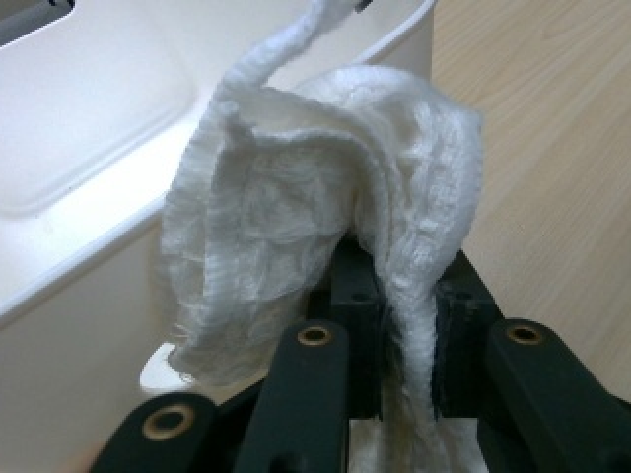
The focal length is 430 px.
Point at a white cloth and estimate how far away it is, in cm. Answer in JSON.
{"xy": [320, 162], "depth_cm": 8.9}
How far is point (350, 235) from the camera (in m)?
0.099
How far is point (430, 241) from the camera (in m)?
0.085
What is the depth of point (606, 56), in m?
0.317
